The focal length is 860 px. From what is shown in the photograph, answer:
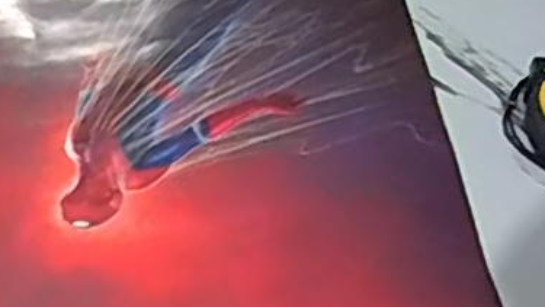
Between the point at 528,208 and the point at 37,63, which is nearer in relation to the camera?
the point at 528,208

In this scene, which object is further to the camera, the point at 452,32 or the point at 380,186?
the point at 452,32

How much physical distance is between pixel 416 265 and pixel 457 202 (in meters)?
0.050

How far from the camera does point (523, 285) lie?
492 millimetres

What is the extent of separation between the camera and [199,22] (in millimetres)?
592

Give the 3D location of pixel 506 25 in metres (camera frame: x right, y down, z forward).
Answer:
(0.163, -0.089, 0.589)

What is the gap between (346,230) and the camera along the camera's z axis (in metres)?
0.507

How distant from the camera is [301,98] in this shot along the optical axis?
557mm

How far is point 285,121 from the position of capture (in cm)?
54.9

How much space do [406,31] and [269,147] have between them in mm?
134

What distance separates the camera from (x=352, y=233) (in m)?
0.506

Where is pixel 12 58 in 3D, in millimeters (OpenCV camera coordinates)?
(-174, -63, 575)

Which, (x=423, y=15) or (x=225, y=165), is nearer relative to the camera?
(x=225, y=165)

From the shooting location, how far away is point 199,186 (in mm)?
519

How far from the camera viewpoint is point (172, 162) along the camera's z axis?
20.86 inches

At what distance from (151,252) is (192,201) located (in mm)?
39

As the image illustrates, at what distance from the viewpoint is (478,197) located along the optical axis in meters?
0.521

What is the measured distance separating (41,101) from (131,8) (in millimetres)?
93

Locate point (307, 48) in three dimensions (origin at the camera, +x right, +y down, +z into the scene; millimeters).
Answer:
(24, -71, 577)

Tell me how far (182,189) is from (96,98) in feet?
0.303

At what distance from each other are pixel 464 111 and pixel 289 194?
0.132m
